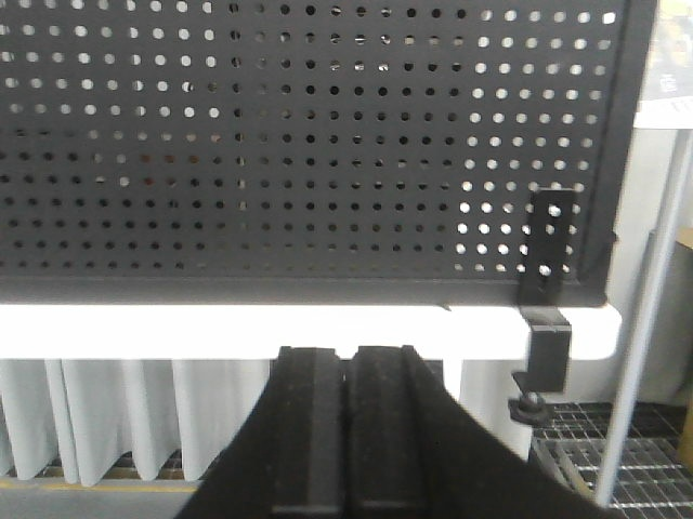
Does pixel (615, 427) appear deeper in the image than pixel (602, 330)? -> yes
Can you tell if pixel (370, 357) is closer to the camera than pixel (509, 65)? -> yes
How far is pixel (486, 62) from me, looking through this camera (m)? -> about 0.353m
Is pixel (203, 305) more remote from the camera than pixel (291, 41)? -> yes
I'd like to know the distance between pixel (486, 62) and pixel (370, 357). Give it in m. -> about 0.298m
